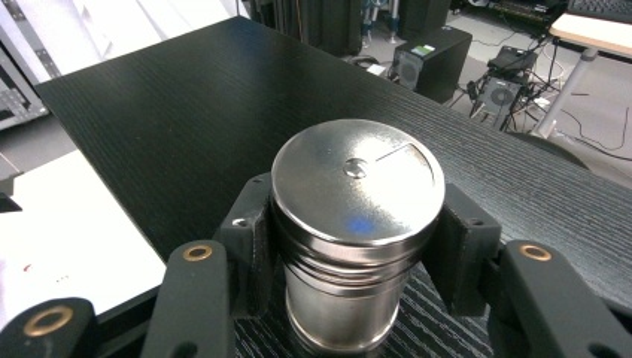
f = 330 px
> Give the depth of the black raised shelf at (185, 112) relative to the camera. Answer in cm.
about 22.9 cm
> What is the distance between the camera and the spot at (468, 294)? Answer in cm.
about 7.4 cm
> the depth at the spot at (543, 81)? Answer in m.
about 1.773 m
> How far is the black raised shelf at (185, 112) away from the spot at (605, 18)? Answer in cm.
about 126.0 cm
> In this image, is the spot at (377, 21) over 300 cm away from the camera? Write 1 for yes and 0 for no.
0
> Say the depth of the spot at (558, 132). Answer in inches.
about 64.5 in
